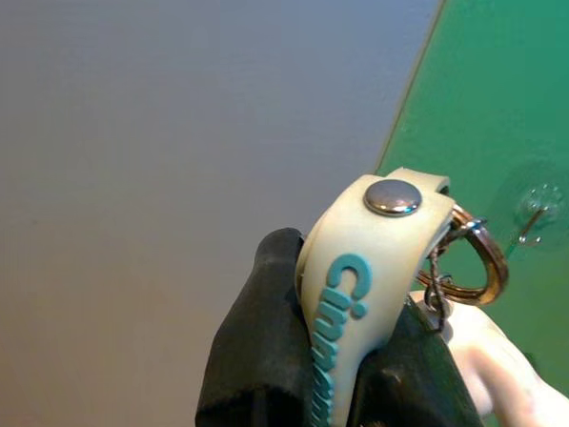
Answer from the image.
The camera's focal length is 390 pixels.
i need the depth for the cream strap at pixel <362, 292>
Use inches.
2.3
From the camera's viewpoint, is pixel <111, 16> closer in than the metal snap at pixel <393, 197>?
No
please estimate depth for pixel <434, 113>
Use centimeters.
22.9
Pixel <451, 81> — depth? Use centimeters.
21.7
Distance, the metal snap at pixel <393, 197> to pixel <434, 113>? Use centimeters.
19.0
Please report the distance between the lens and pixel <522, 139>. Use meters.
0.226
